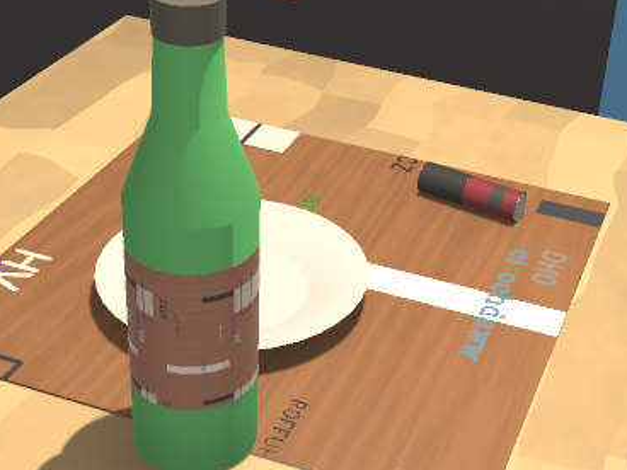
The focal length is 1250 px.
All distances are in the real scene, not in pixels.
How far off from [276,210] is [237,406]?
0.21 meters

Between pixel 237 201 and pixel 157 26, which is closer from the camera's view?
pixel 157 26

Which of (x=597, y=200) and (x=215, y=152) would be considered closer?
(x=215, y=152)

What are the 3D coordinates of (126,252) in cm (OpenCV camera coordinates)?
(-8.1, 0.8, 55.1)

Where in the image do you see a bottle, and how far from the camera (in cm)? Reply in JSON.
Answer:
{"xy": [191, 249], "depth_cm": 53.0}

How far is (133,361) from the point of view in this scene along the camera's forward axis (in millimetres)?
581

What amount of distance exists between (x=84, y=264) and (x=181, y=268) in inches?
8.83

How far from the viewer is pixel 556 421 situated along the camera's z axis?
2.099 ft

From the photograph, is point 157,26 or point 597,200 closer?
point 157,26

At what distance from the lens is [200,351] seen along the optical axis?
0.56 metres

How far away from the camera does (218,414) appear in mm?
582

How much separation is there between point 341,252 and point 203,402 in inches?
7.41

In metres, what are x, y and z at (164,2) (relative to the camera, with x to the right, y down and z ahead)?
(-0.058, -0.091, 0.489)

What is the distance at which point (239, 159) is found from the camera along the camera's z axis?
0.53 meters

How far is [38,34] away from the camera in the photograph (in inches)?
103.91

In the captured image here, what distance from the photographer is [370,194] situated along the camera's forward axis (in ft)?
2.70

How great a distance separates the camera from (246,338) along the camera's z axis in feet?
1.88

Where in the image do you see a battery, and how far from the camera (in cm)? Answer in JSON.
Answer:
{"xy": [472, 191], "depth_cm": 80.0}
